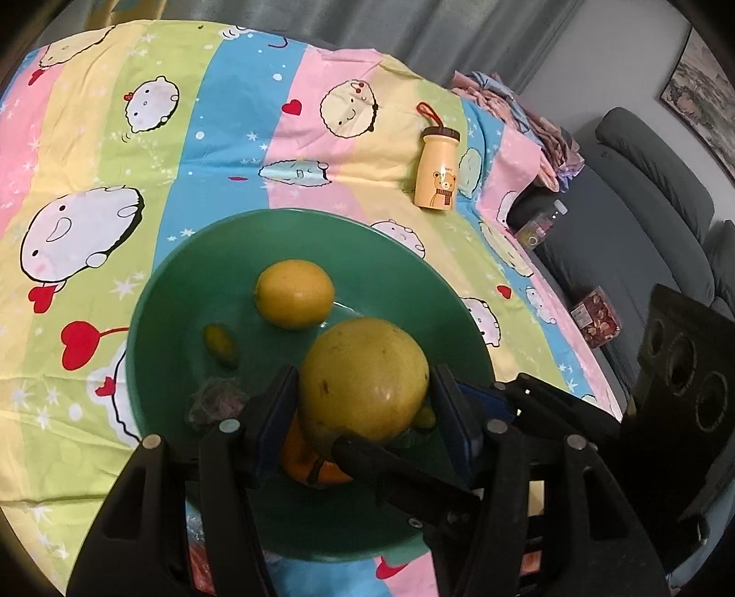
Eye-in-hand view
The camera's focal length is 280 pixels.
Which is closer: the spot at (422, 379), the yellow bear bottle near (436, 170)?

spot at (422, 379)

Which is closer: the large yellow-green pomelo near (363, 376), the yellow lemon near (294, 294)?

large yellow-green pomelo

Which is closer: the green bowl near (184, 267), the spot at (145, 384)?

spot at (145, 384)

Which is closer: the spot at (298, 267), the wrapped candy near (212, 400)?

wrapped candy near (212, 400)

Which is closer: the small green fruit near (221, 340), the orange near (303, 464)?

orange

